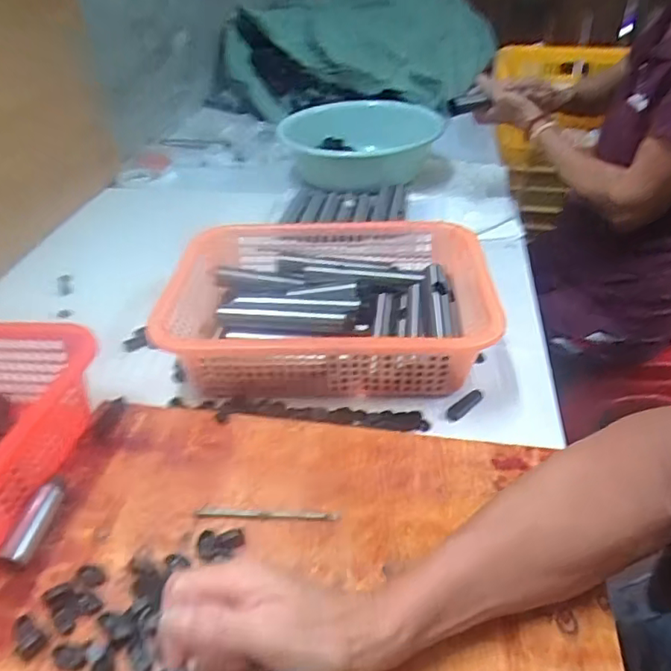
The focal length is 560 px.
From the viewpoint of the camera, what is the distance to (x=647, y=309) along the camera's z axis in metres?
0.88

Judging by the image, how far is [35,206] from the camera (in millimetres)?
1072

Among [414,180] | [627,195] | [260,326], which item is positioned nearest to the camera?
[260,326]

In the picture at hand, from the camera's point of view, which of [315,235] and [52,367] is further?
[315,235]

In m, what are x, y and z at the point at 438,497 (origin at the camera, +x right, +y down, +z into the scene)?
(0.083, 0.132, 0.459)

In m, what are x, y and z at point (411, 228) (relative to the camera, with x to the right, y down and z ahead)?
(0.094, -0.133, 0.699)

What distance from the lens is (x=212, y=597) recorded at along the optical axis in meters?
0.32

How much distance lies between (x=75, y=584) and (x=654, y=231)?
865mm

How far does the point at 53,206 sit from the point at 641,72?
40.96 inches

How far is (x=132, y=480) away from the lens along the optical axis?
0.48 meters

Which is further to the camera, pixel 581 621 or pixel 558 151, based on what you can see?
pixel 558 151

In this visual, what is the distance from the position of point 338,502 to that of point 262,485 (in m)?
0.07

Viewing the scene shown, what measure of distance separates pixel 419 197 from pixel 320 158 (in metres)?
0.18

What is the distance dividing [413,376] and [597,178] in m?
0.48

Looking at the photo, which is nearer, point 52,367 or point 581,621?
point 581,621

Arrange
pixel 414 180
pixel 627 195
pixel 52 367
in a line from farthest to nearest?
pixel 414 180 > pixel 627 195 > pixel 52 367

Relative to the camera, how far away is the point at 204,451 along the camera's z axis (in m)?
0.51

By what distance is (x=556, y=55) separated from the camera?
64.93 inches

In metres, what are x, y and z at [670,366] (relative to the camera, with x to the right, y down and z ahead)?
(0.586, 0.054, 0.987)

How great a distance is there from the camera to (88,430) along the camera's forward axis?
1.724ft

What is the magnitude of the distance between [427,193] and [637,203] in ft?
1.07

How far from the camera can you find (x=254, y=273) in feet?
2.28

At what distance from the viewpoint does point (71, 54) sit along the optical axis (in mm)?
912
